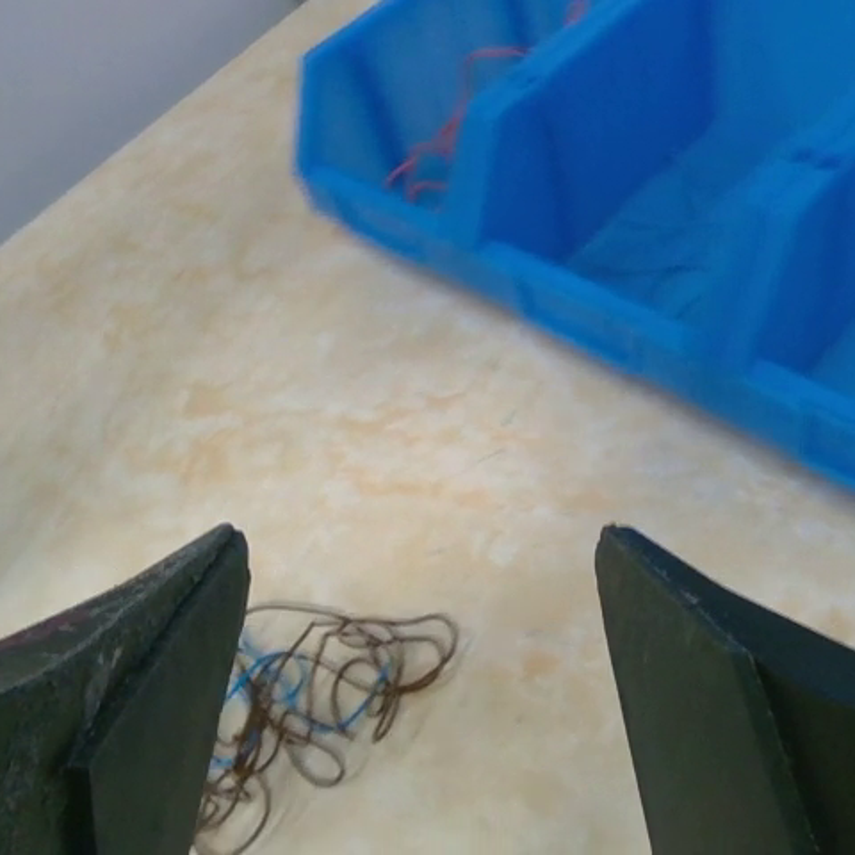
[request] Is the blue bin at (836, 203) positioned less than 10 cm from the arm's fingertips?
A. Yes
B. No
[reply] B. No
